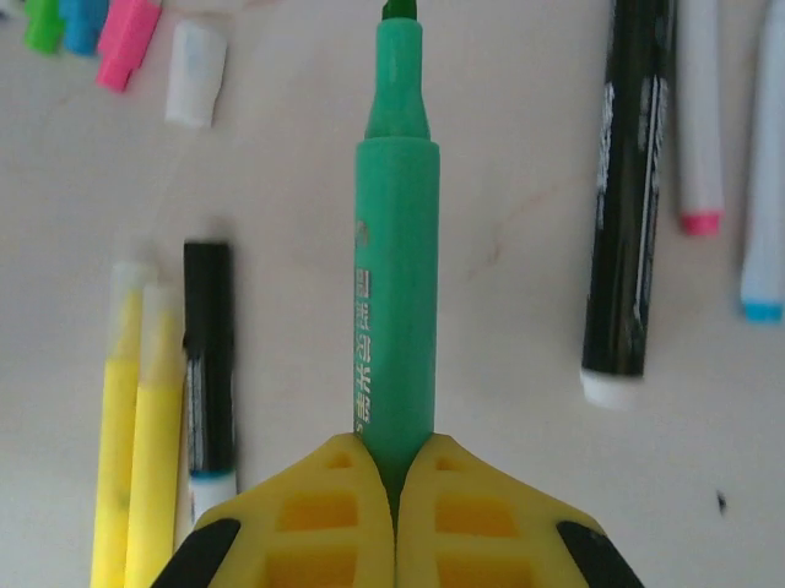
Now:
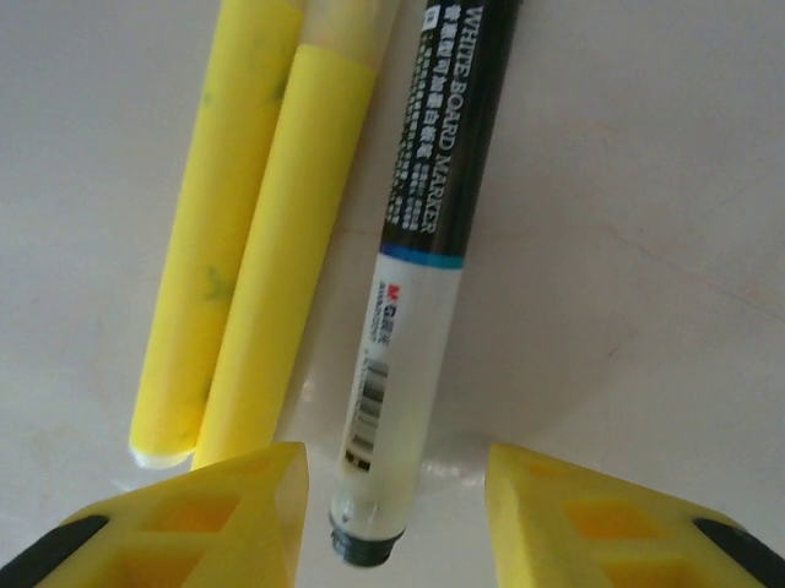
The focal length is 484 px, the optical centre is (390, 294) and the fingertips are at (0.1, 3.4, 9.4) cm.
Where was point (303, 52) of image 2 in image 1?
[140, 387]
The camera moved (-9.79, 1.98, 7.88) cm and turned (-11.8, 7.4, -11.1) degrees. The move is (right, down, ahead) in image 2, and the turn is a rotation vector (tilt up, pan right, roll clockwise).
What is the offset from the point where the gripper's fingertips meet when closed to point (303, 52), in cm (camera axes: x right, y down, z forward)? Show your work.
Same point in image 1: (140, 387)
Lens distortion: small
Without the rotation = (140, 387) rotated by (11.8, -7.4, 11.1) degrees = (53, 231)
Shift in x = 53 - 303 = -250 px
Pixels from centre = 53 - 390 = -337 px
Depth = (focal length * move right - pixels from centre * move ahead) / shift = (484 * (-9.79) - (-337) * 7.88) / (-250) = (-4738.36 - (-2655.56)) / (-250) = -2082.8 / (-250) = 8.3 cm
Right of the camera = (x - centre x) * depth / focal length = (303 - 390) * 8.3 / 484 = -1.5 cm
Down from the camera = (y - centre y) * depth / focal length = (52 - 294) * 8.3 / 484 = -4.2 cm
From the fingertips = (right, down, depth) - fingertips = (-1.5, -4.2, 8.3) - (0.1, 3.4, 9.4) = (-1.6, -7.6, -1.1) cm
Is that point where the fingertips would close? no
